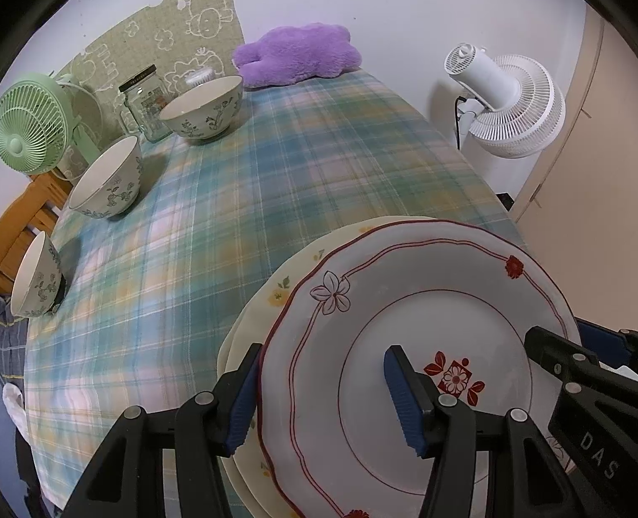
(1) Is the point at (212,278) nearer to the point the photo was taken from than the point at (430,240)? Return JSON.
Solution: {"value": false}
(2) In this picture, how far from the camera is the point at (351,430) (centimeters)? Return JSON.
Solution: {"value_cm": 10.1}
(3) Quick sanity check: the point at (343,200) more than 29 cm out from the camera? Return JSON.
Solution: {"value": false}
